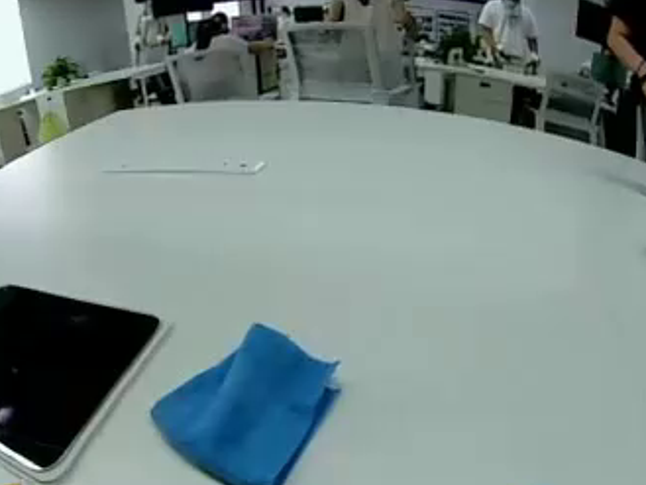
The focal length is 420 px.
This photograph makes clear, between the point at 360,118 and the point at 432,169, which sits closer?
the point at 432,169

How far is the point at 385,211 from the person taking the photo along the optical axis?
498 millimetres

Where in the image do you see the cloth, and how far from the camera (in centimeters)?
(248, 405), 22.3 centimeters

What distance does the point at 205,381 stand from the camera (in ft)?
0.802

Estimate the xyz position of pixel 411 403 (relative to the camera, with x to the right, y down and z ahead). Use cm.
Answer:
(6.0, 10.0, 24.7)

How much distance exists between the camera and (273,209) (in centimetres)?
49.9

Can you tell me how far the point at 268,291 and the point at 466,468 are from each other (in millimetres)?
215

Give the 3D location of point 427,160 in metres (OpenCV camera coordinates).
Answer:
(0.182, -0.145, 0.691)

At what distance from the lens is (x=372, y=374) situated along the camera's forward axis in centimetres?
26.8

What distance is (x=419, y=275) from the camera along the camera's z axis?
1.234 ft

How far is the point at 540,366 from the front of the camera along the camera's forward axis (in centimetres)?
27.6

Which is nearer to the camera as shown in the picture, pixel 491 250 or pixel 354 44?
pixel 491 250

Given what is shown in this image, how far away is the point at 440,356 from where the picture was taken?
0.285 m

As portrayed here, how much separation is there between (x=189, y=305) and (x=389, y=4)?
2273 millimetres

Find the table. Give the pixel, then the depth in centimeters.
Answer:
(421, 228), 46.2 centimeters

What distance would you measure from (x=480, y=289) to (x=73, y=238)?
0.460 metres

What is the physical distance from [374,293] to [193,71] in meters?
2.099

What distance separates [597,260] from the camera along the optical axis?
1.386 ft

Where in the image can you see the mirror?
(38,372)

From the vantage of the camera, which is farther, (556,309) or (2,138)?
(2,138)
